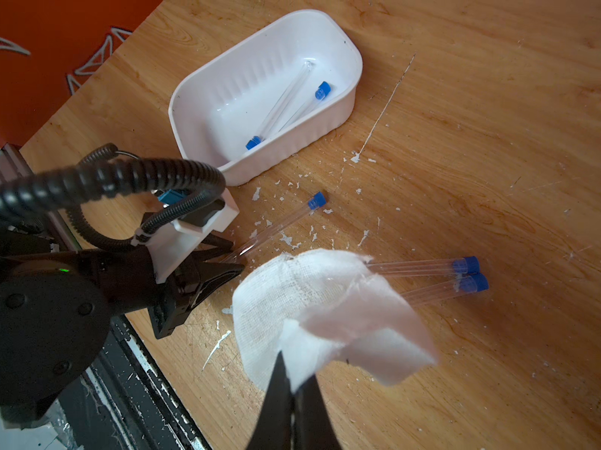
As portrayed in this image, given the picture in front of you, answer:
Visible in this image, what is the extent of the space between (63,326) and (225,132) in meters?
0.317

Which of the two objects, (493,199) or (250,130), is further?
(250,130)

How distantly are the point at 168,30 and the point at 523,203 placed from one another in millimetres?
661

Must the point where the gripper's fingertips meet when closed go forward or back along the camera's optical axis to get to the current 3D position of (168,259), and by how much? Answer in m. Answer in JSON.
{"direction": "forward", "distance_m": 0.089}

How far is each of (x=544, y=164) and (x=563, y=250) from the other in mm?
90

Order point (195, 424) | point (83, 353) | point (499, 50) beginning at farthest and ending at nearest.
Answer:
1. point (499, 50)
2. point (195, 424)
3. point (83, 353)

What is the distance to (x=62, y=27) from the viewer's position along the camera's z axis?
0.478 meters

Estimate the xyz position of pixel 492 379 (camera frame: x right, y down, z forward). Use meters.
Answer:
(0.176, 0.132, 0.240)

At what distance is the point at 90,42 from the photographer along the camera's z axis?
0.521 metres

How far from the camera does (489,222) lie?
279 millimetres

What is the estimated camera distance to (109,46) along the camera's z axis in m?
0.548

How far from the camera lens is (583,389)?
0.227 meters

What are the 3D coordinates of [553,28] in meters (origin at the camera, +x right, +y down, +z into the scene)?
(0.327, -0.237, 0.330)

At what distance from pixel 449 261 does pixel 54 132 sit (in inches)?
27.88

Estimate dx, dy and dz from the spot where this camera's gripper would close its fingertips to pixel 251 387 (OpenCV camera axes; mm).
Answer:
(-52, 118, 183)

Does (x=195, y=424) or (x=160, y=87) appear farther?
(x=160, y=87)

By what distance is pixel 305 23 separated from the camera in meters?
0.347

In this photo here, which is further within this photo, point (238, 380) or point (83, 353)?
point (238, 380)

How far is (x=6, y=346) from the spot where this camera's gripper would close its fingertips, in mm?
136

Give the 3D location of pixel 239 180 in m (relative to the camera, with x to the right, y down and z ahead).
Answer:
(-0.082, -0.055, 0.335)

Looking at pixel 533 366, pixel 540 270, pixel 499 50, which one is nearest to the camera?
pixel 533 366

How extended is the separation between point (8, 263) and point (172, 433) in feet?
0.855

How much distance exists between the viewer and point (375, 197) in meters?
0.313

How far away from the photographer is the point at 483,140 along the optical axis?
0.306m

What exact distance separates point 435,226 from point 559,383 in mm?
159

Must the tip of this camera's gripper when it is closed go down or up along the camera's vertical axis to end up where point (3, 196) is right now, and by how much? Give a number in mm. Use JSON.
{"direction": "up", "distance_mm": 57}

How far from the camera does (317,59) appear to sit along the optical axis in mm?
383
